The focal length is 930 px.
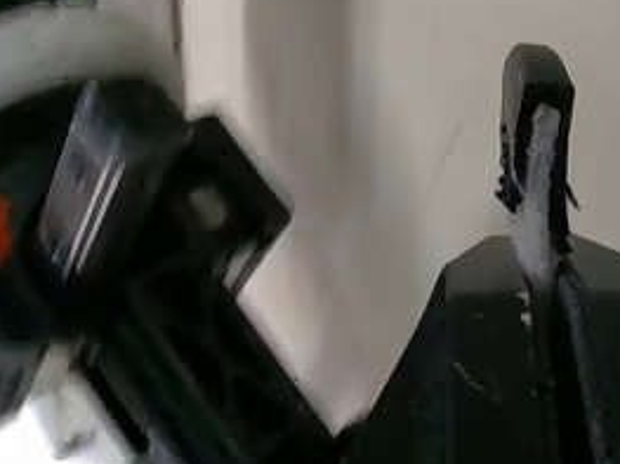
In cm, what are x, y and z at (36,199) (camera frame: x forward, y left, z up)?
(15.7, 4.3, 0.5)

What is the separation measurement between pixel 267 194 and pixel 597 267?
0.091m

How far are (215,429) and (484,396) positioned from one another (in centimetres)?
8.7

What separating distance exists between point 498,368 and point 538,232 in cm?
2.2

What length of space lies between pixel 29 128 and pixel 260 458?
2.59 inches

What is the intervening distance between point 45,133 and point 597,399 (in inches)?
4.66

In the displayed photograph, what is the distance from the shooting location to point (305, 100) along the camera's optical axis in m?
0.236

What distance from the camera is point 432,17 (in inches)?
6.48

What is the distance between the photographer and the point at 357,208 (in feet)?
0.695

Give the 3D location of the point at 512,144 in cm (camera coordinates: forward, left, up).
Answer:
(8.8, -2.0, 0.8)

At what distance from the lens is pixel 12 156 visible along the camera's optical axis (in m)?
0.159

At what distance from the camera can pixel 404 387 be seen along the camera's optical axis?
72mm

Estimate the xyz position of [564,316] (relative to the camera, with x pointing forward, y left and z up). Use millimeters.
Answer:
(78, -22, -7)

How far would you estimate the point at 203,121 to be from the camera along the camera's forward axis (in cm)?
16.5

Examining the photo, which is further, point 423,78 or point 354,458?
point 423,78

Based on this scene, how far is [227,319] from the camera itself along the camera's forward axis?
6.14 inches

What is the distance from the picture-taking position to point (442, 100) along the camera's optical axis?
0.165 m

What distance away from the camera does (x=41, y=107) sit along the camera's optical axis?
159mm

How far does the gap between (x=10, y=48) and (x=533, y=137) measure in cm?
9.9
